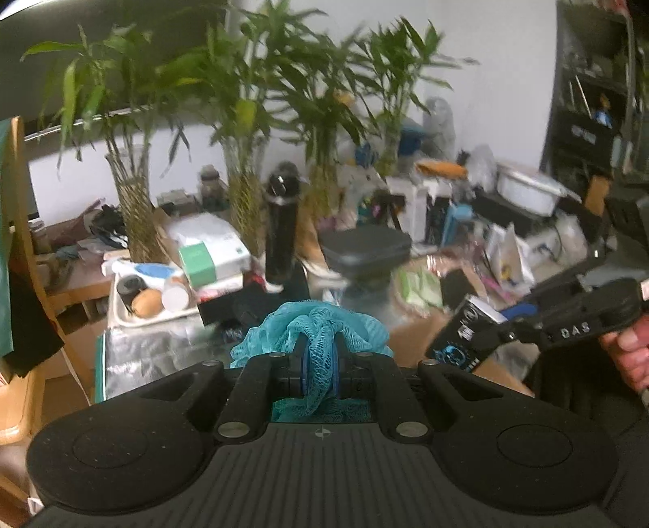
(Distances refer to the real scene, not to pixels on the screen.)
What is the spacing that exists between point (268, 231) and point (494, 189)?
82.4 centimetres

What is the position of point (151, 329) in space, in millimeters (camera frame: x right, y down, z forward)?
(-325, 113, 502)

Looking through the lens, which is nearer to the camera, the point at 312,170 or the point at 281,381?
the point at 281,381

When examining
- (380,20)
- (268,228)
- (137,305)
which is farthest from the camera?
(380,20)

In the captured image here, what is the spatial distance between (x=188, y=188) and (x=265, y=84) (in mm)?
680

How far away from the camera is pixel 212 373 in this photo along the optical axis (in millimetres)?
87

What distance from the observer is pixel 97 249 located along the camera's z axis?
0.699 meters

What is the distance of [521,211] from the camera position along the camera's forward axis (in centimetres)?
71.7

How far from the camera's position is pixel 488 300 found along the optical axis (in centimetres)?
62.0

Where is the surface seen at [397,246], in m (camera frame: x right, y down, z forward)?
(0.174, -0.056, 0.680)

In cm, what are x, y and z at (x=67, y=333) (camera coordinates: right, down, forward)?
(-83.5, 20.7, 70.8)

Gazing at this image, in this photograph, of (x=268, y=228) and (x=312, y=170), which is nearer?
(x=268, y=228)

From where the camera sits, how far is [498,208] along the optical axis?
2.489 feet

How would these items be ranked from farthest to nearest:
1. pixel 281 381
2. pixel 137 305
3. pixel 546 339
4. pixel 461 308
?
1. pixel 137 305
2. pixel 461 308
3. pixel 546 339
4. pixel 281 381

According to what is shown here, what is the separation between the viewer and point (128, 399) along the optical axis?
6.3 cm

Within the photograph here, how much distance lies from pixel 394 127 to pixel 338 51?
32.2 cm

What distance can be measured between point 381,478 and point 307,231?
648 millimetres

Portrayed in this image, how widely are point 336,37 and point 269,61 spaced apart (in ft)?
2.533

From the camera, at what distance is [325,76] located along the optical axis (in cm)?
64.8

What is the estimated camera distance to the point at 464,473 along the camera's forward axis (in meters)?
0.043

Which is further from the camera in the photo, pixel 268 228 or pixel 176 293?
pixel 268 228

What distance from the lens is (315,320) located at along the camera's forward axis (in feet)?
0.450

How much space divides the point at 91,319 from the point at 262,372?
99.4cm
